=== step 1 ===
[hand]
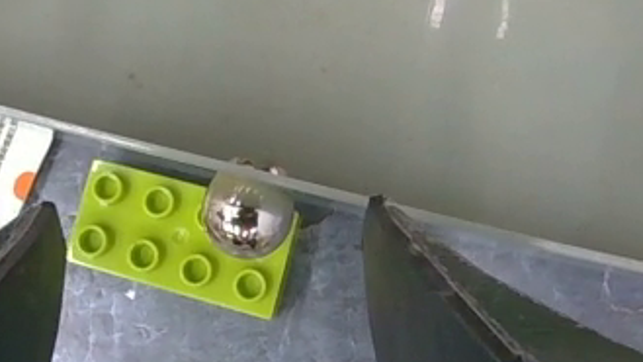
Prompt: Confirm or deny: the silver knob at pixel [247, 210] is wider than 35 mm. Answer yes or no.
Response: no

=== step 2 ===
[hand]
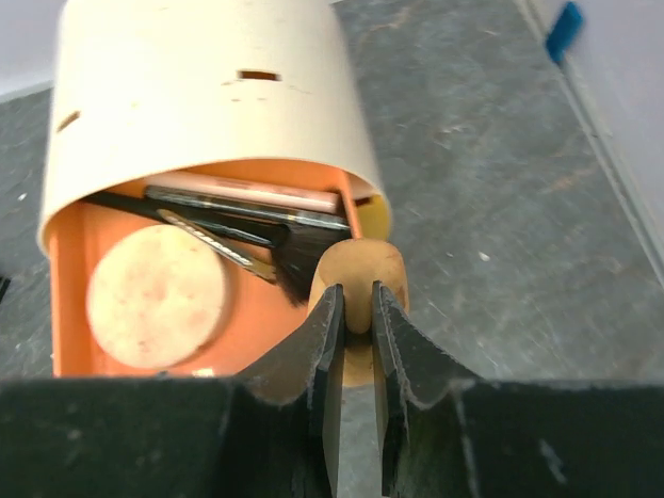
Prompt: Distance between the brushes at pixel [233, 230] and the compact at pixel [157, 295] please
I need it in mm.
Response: 61 mm

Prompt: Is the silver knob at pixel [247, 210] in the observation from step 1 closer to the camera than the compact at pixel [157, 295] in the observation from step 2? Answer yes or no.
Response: yes

